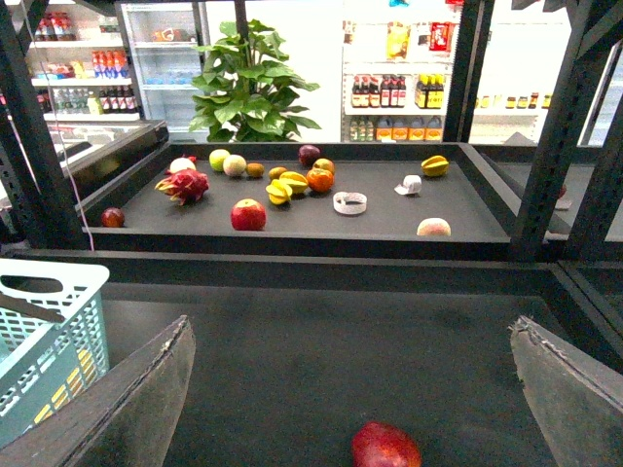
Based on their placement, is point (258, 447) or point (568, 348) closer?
point (568, 348)

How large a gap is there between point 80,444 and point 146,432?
0.018 metres

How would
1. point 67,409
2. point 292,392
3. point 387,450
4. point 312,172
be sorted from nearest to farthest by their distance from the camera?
point 67,409
point 387,450
point 292,392
point 312,172

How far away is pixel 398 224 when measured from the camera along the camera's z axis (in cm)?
105.4

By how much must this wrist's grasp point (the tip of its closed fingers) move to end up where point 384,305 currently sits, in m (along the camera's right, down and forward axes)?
(0.137, 0.113, 0.681)

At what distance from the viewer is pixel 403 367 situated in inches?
25.33

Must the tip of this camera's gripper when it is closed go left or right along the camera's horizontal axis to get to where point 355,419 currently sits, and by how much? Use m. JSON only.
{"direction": "right", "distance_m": 0.056}

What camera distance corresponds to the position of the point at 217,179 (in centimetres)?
136.1

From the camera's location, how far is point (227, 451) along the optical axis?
52.5 cm

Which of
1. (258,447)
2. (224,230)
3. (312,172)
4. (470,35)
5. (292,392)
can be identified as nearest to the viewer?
(258,447)

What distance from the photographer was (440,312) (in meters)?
0.756

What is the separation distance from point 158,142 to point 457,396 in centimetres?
132.9

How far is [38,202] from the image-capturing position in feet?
2.799

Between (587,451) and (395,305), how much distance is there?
71.8 cm

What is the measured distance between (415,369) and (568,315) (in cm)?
31.1

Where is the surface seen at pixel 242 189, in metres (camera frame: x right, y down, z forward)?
(-0.228, -0.161, 1.277)

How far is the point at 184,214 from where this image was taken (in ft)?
3.691

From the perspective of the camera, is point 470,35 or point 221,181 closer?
point 221,181

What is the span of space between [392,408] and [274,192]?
0.723 m

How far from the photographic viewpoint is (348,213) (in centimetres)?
110.3

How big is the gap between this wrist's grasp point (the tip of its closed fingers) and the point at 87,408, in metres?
0.058

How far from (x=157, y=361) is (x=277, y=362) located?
0.611 meters

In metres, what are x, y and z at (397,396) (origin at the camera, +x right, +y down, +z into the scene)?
(0.132, 0.244, 0.594)

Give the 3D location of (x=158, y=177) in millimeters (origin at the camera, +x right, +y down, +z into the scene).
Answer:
(-553, -218, 1389)

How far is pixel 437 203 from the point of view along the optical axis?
115.7 cm

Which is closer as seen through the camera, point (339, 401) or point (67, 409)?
point (67, 409)

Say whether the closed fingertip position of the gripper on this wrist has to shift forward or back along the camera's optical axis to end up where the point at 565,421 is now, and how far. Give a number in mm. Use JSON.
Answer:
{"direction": "back", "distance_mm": 20}
